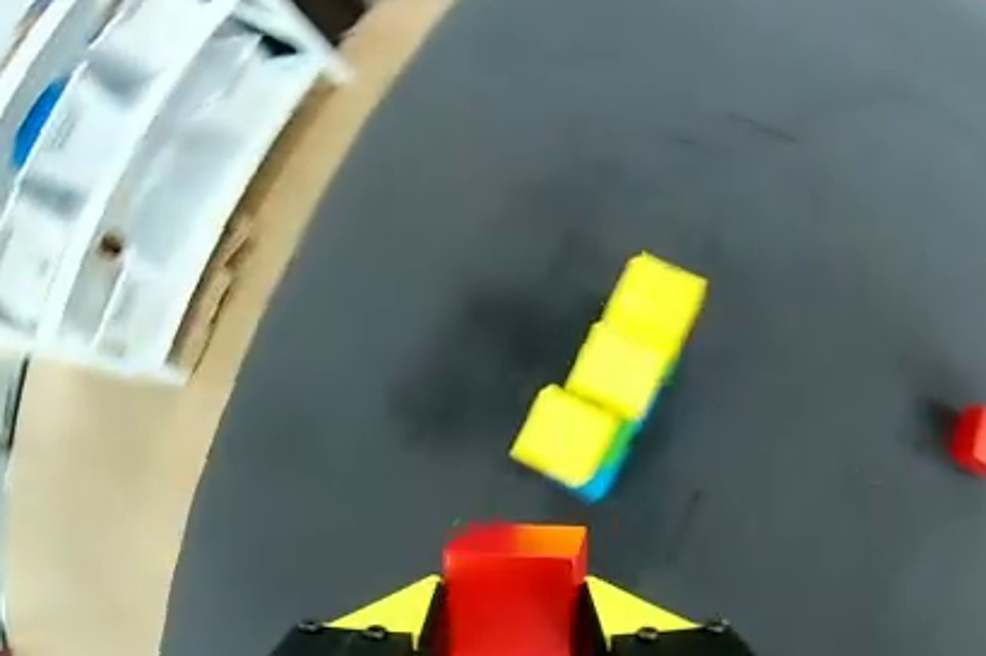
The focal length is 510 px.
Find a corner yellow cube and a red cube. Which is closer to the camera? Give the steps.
Corner yellow cube: at (657, 299), depth ≈ 19.8 cm
Red cube: at (513, 575), depth ≈ 10.9 cm
Comparison: 10.9 < 19.8
Answer: red cube
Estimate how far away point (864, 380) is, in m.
0.241
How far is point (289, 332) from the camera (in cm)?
36.3
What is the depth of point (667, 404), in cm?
27.5
